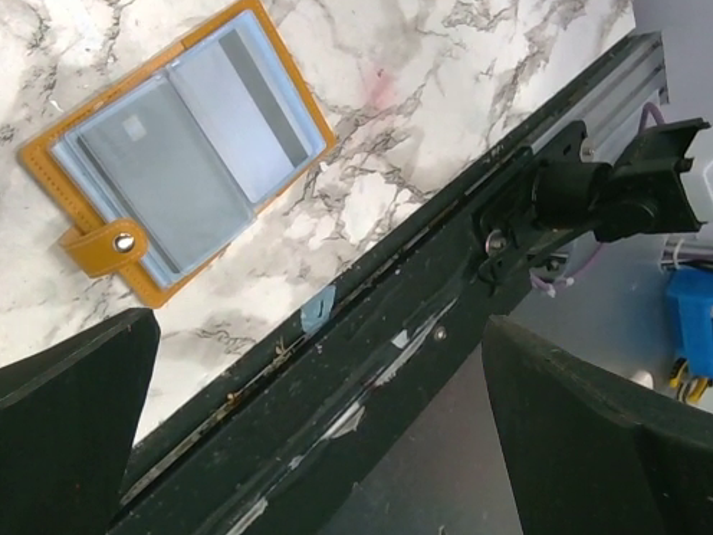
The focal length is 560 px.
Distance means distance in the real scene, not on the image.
Input: Could you work out the distance between the spot at (180, 89) and the spot at (190, 265)?
Output: 9.3 cm
Input: 20 cm: is the spot at (180, 89) farther than that from the camera? (yes/no)
Output: yes
Input: Compared with the spot at (400, 143), is the spot at (19, 134) farther from the camera? (yes/no)
Output: no
Input: The spot at (374, 397) vs the spot at (190, 265), which is nearer the lens?
Output: the spot at (190, 265)
Input: Which would the camera see as farther away: the spot at (155, 40) or the spot at (75, 514)?
Output: the spot at (155, 40)
Input: Now find how far the spot at (19, 134) is from the spot at (400, 143).
Output: 25.3 cm
